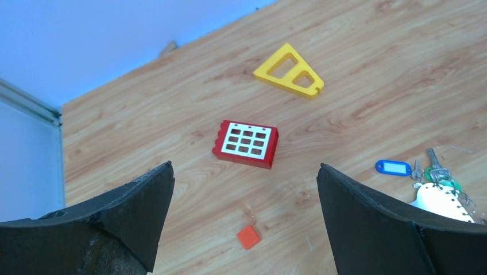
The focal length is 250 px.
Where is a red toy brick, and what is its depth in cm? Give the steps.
Position in the image: (246, 142)
Opposite edges: (218, 137), (275, 149)
Apparent size = √((275 − 218)² + (149 − 137)²) = 58 px
Actual size ≈ 9.9 cm
Depth = focal length × actual size ÷ apparent size = 250 × 9.9 ÷ 58 = 42.7 cm
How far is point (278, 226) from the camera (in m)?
0.375
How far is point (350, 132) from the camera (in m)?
0.411
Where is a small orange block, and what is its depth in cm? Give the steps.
Position in the image: (249, 238)
Opposite edges: (242, 229), (253, 245)
Apparent size = √((253 − 242)² + (245 − 229)²) = 19 px
Actual size ≈ 2.7 cm
Depth = focal length × actual size ÷ apparent size = 250 × 2.7 ÷ 19 = 35.5 cm
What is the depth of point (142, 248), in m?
0.105
